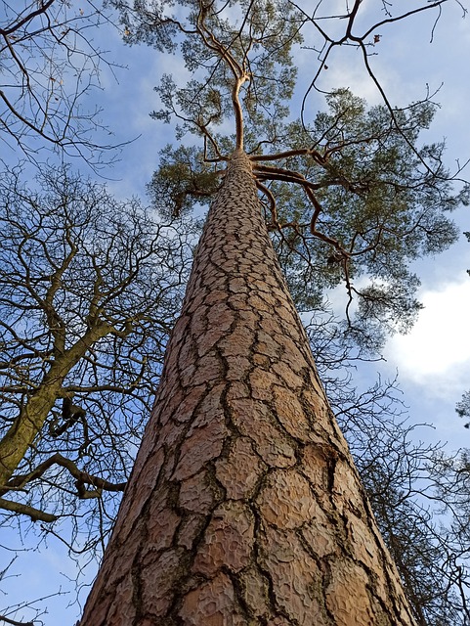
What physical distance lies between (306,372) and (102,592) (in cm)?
83

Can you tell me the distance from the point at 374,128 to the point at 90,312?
4862 mm

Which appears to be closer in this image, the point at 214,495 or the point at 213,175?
the point at 214,495

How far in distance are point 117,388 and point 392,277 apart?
477 centimetres

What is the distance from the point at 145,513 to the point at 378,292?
675 centimetres

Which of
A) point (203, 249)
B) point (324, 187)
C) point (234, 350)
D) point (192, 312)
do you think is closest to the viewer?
point (234, 350)

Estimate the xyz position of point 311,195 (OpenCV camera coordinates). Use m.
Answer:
(1.16, -1.79, 6.59)

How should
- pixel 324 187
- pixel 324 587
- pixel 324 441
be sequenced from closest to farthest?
pixel 324 587 < pixel 324 441 < pixel 324 187

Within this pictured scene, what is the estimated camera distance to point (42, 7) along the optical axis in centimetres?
211

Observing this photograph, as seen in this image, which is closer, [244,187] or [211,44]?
[244,187]

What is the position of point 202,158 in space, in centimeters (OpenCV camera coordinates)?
(-61, -290, 815)

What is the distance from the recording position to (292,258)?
25.8 feet

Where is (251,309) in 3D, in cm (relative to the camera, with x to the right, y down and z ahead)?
(6, -1, 165)

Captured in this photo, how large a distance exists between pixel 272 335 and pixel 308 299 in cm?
565

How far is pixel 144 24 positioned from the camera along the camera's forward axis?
6945 millimetres

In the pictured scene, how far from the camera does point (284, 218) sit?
789 cm

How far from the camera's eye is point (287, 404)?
116 centimetres

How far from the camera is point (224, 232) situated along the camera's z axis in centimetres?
270

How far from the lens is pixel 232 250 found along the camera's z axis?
2330 mm

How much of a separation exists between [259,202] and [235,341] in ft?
8.79

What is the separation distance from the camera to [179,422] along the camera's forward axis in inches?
45.1

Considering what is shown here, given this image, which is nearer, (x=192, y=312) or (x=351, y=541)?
(x=351, y=541)

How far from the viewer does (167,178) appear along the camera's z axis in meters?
7.37
